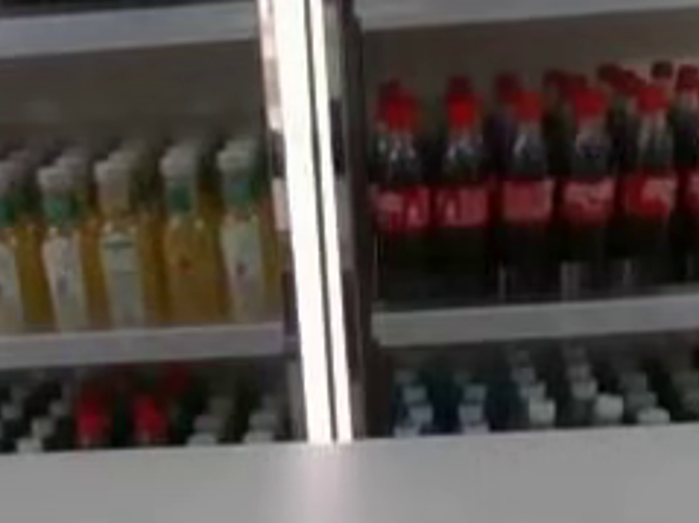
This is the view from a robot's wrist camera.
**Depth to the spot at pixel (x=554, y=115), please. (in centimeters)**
113.8 centimeters

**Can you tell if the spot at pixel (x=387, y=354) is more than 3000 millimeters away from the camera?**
no

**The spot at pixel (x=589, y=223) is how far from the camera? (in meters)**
1.115 meters

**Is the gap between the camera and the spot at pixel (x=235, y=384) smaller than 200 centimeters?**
yes

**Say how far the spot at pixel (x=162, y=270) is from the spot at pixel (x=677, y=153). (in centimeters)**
62.0 centimeters

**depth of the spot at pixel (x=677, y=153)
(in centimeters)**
111.4 centimeters

